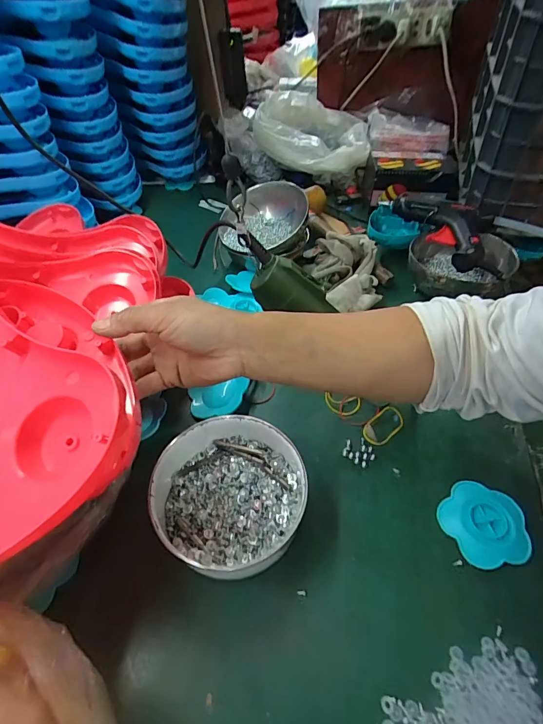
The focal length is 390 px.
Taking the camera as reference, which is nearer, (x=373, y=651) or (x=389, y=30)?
(x=373, y=651)

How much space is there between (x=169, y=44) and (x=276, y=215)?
0.889ft

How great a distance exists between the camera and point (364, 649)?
1.031ft

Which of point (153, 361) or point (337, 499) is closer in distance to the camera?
point (153, 361)

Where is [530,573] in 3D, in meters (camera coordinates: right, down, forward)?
(0.226, 0.184, 0.339)

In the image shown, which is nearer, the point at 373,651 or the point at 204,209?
the point at 373,651

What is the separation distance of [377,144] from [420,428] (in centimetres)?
54.5

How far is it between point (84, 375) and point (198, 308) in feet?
0.324

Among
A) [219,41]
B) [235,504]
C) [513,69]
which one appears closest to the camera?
[235,504]

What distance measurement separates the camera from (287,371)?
0.328m

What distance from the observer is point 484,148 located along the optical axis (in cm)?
54.3

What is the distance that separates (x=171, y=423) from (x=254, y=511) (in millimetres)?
150

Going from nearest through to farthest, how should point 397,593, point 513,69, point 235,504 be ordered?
point 397,593, point 235,504, point 513,69

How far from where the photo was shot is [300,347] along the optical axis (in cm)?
32.0

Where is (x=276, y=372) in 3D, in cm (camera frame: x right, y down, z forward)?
(0.4, 0.9, 32.8)

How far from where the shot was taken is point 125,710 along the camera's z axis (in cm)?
29.4

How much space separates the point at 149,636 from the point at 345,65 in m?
0.878

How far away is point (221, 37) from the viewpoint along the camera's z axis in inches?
26.49

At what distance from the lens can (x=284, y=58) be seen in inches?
28.94

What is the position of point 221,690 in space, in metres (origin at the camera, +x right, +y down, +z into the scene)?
(-0.039, 0.253, 0.301)

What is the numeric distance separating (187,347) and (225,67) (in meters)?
0.717

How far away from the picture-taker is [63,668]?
286mm

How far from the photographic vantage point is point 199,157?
796mm
